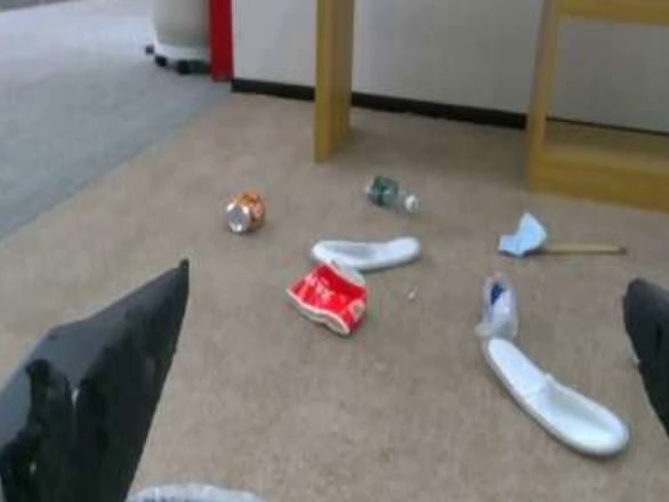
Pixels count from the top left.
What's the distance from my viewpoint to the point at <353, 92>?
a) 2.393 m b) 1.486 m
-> a
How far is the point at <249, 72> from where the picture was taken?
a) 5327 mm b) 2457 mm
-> b
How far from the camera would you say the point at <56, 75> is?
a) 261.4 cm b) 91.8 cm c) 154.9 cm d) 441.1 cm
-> a
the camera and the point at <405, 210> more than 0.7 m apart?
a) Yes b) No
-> a
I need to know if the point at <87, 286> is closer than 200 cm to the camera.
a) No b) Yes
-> b
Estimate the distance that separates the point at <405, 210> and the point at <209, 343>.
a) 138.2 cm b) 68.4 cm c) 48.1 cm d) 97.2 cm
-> b
